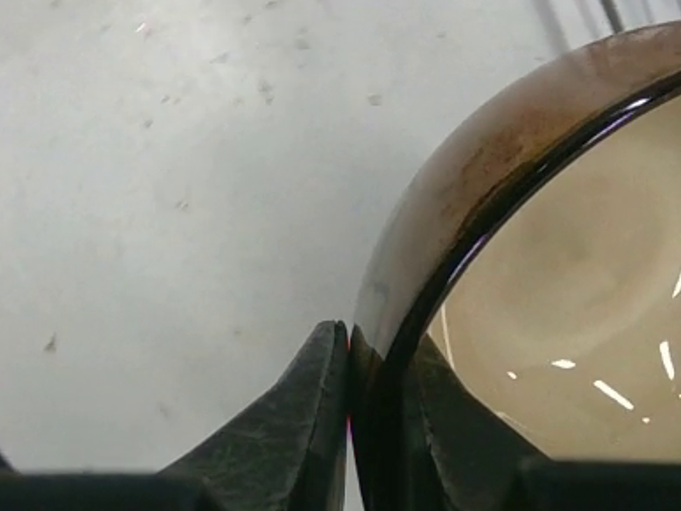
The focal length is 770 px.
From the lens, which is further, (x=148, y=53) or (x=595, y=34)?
(x=595, y=34)

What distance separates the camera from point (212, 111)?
0.958ft

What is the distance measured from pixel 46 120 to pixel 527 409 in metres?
0.20

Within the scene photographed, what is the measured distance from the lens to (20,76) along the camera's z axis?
0.27 metres

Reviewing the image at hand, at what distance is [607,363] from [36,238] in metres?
0.20

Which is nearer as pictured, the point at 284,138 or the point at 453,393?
the point at 453,393

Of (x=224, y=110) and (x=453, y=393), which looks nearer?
(x=453, y=393)

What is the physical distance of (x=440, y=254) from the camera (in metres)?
0.11

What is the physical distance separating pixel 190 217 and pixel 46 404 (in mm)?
88

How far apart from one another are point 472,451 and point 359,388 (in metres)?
0.04

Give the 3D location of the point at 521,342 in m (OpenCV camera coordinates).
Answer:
(0.045, 0.021, 0.185)

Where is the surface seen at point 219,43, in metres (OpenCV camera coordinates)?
(-0.045, -0.079, 0.288)

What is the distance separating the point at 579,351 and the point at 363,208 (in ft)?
0.47

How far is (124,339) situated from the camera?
298 millimetres

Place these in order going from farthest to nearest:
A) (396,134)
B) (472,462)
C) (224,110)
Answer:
1. (396,134)
2. (224,110)
3. (472,462)

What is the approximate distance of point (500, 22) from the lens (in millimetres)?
317

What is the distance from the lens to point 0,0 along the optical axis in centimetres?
26.6

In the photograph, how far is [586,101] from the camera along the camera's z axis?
108mm

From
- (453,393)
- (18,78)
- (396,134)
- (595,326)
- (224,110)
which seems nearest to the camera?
(453,393)

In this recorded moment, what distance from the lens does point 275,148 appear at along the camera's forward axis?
0.30m

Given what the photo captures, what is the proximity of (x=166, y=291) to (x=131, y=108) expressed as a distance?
70 millimetres

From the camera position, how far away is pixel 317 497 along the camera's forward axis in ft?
0.25

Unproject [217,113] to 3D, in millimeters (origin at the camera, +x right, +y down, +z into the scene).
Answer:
(-46, -54, 293)
